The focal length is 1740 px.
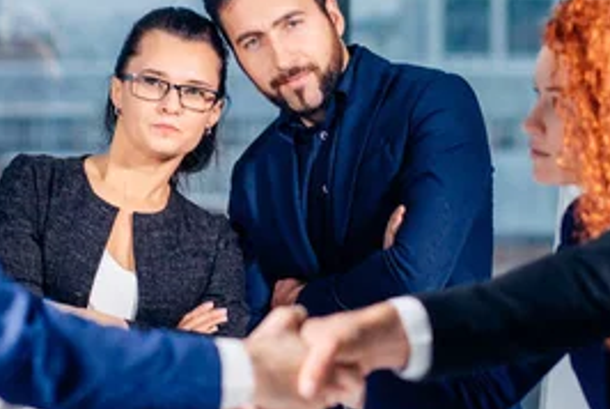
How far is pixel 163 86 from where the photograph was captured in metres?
3.29

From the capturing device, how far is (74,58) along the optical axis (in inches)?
247

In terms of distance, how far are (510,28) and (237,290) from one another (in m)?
3.20

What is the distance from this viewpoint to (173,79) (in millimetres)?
3276

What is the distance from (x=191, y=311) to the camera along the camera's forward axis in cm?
328

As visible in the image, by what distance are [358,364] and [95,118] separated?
13.2 ft

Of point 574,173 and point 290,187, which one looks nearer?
point 574,173

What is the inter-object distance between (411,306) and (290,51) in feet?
3.79

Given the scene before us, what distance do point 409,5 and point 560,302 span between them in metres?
4.28

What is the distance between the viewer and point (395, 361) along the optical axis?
7.10 feet

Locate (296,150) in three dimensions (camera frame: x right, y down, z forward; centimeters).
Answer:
(-2, -10, 329)

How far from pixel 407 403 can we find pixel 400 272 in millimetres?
706

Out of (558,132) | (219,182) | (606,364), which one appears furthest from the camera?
(219,182)

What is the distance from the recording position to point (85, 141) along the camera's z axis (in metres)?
6.37

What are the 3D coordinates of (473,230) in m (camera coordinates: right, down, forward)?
(0.32, 0.05, 3.32)

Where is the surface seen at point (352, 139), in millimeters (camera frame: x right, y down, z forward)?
(87, -121, 3233)

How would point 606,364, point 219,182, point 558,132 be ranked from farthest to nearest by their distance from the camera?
point 219,182, point 558,132, point 606,364

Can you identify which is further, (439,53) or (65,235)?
(439,53)

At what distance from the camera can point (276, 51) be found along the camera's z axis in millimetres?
3224

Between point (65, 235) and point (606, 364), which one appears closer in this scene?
point (606, 364)

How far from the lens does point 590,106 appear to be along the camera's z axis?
2.47m

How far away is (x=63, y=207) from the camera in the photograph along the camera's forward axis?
329 centimetres

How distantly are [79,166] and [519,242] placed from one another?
3443 mm
